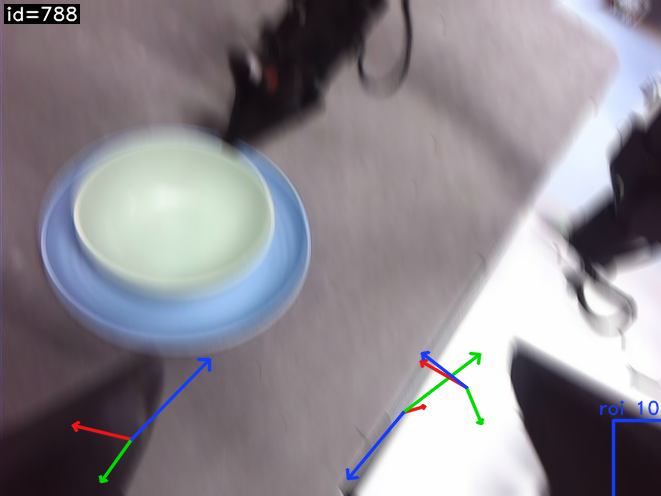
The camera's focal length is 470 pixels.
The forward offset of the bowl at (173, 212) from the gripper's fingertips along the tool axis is 281 millimeters.
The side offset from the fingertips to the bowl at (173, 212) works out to 142 millimeters to the left.
